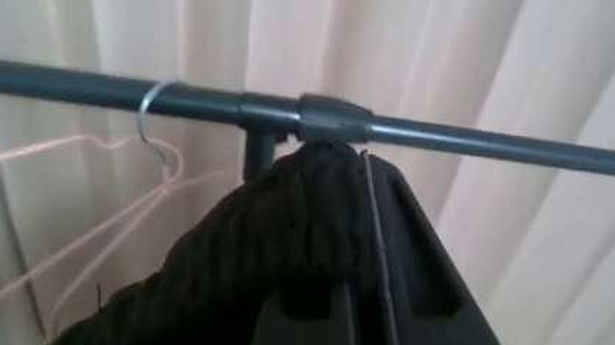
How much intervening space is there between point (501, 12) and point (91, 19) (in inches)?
22.54

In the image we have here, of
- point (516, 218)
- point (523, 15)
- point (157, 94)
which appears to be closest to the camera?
point (157, 94)

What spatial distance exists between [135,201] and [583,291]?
976mm

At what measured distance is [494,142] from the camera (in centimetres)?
33.5

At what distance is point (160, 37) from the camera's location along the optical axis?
69.7 cm

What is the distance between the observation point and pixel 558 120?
30.34 inches

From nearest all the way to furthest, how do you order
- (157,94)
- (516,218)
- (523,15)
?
(157,94), (523,15), (516,218)

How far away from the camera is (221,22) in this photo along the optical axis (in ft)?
2.22

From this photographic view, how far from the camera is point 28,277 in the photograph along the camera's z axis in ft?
2.91

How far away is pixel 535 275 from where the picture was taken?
101.3 cm

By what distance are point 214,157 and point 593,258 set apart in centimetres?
80.9

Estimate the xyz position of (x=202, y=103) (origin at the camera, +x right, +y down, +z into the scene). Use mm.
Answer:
(-65, -43, 299)

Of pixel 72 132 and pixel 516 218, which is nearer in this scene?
pixel 72 132

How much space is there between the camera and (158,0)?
2.196 ft

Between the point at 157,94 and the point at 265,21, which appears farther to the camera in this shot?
the point at 265,21

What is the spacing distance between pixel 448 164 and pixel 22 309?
2.809 feet

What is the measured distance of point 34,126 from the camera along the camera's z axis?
756mm

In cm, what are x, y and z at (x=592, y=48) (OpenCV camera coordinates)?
(42.2, -18.3, 70.2)

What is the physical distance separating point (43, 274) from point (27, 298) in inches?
2.67

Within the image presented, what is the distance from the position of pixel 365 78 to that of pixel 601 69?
1.183ft

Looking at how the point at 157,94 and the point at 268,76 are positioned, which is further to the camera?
the point at 268,76

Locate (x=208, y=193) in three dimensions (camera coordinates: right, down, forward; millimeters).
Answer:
(-175, 38, 845)

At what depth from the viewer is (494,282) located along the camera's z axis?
1.02 metres
